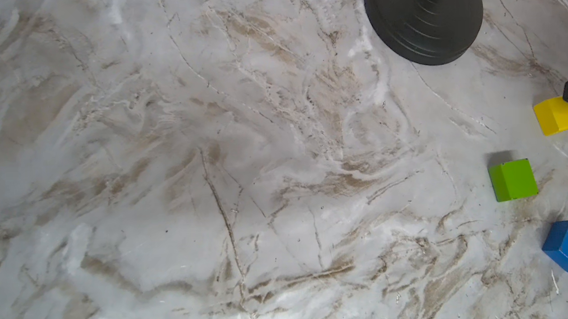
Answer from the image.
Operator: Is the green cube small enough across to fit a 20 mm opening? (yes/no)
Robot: no
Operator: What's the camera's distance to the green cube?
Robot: 256 mm
